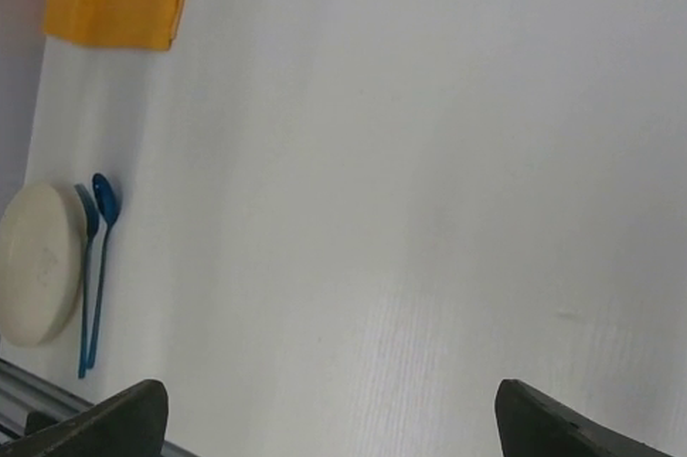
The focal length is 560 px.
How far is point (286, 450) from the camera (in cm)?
42.4
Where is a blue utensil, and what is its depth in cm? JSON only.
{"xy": [109, 205], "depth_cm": 58.1}
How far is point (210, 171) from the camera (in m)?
0.50
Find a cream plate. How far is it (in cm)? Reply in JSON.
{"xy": [34, 270], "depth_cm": 68.9}
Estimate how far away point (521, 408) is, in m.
0.13
